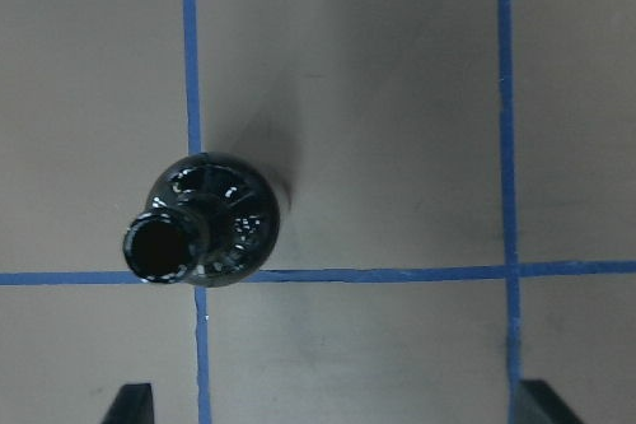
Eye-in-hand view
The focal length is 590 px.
Is the bottle @ x=207, y=226 positioned to the left or right of the gripper in this frame? Answer in a sentence.
In this image, the bottle @ x=207, y=226 sits on the gripper's left.
Quick check: fingertips to the bottle @ x=207, y=226, along the approach axis, how far? Answer in a sentence.
Ignoring sideways offset, the bottle @ x=207, y=226 is ahead of the fingertips along the approach axis by 3 in.
Up or down relative to the camera picture to get the arm pointing at the bottle @ x=207, y=226? Answer in a sentence.
Seen from the hand camera, aiming at the bottle @ x=207, y=226 calls for a shift up.
